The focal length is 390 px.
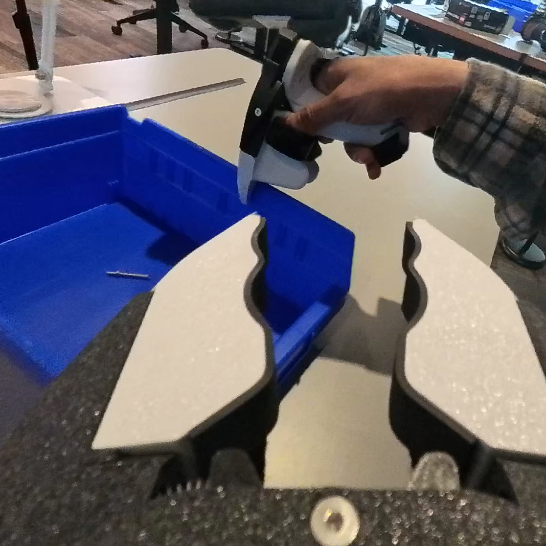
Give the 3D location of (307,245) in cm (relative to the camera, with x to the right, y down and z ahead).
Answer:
(3.4, -2.6, 34.3)

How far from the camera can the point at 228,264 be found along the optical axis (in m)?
0.104

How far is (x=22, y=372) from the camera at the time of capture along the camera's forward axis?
318 millimetres

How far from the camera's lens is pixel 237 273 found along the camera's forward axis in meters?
0.101

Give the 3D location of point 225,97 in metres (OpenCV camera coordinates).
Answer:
(-0.081, -0.337, 0.749)

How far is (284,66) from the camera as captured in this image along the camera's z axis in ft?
0.941

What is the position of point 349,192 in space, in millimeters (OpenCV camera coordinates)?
(118, -124, 570)

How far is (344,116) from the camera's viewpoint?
0.281 meters

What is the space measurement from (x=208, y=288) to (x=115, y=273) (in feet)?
1.040

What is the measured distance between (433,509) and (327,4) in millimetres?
322

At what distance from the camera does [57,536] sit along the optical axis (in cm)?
5.8

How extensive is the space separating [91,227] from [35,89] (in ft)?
1.091

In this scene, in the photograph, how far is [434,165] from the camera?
0.699 meters

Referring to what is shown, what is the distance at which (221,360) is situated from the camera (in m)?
0.079

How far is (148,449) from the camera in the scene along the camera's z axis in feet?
0.219
